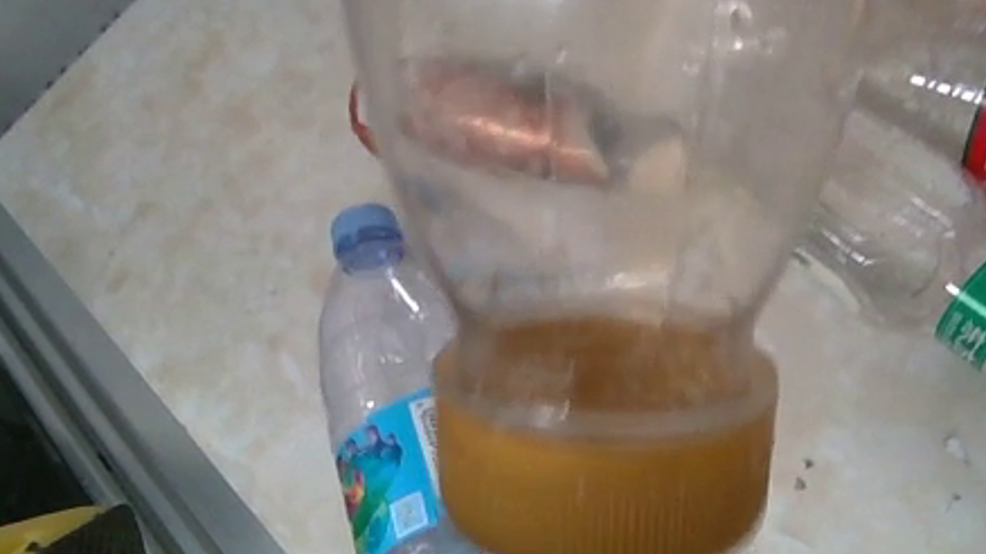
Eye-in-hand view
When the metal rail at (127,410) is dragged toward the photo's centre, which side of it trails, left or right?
Left

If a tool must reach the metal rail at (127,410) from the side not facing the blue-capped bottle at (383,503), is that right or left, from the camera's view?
Left

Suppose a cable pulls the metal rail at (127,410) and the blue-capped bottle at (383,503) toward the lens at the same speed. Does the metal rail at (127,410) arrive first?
No

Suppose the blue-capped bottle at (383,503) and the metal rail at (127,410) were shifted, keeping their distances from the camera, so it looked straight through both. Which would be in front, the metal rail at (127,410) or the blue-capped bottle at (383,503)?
The blue-capped bottle

